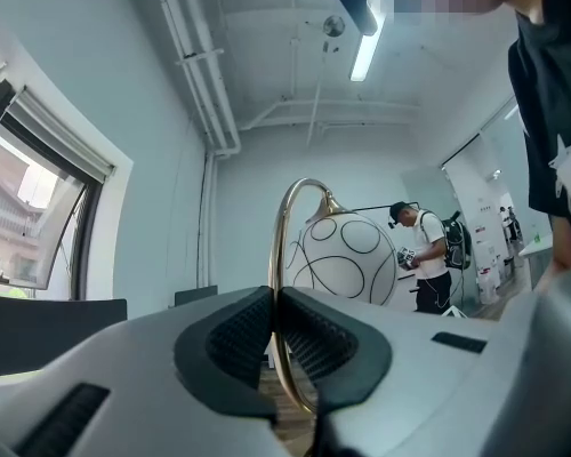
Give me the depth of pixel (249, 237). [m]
2.091 m
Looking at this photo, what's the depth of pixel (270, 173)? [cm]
232.0 cm
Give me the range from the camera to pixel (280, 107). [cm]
226.2 cm
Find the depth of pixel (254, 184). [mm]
2257 mm
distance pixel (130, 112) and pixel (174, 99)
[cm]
66.0 cm
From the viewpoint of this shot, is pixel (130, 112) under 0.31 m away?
no
